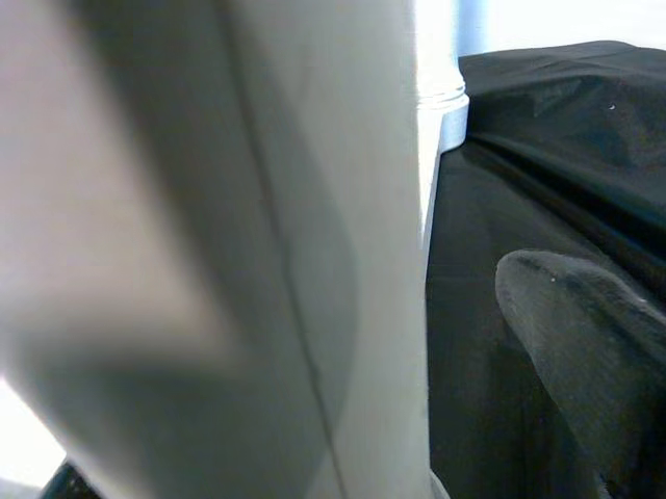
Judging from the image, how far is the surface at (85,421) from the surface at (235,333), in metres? approx 0.037 m
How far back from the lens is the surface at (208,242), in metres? I'd estimate 0.105 m.
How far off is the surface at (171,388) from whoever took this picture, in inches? The camera is 3.4 in from the surface at (171,388).
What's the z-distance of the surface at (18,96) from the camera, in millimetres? Around 106 mm.
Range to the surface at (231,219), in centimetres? 11.2 cm from the camera.
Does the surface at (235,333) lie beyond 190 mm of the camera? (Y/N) N.
